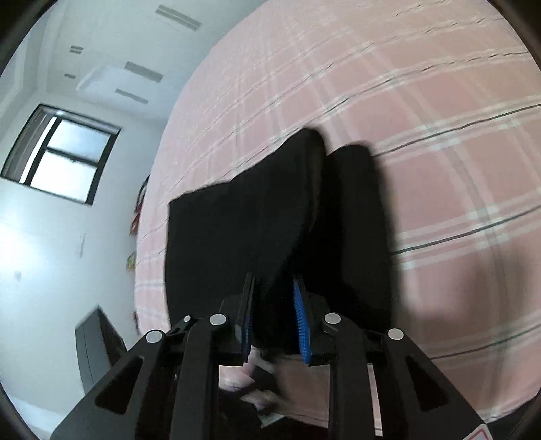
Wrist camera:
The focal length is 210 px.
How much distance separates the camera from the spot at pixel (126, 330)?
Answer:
66.7 in.
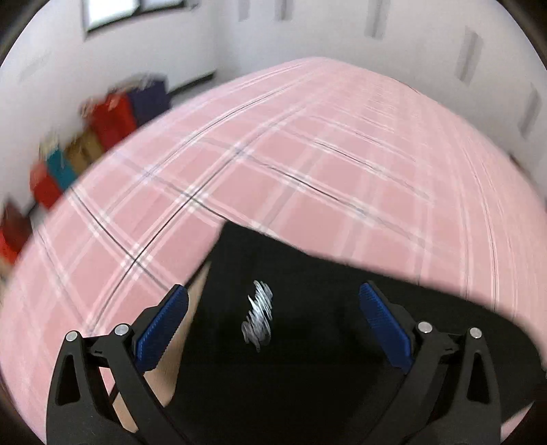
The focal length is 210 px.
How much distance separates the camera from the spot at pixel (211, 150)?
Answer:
10.7 in.
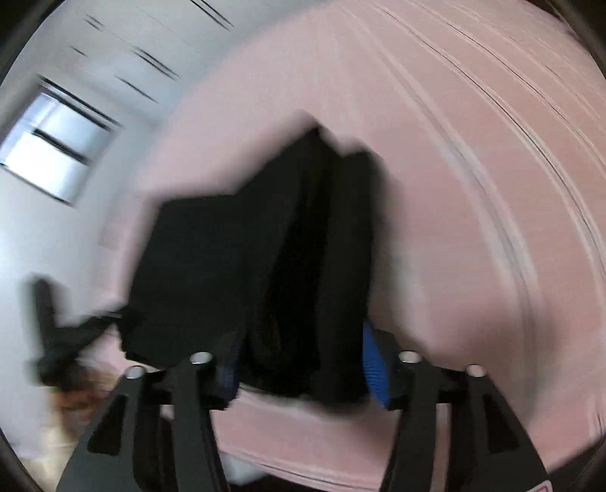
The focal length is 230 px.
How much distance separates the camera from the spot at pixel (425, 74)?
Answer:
7.6 in.
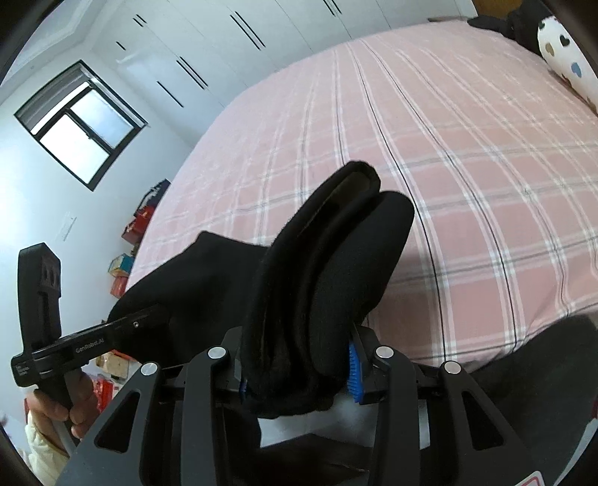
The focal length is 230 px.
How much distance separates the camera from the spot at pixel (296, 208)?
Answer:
15.1 in.
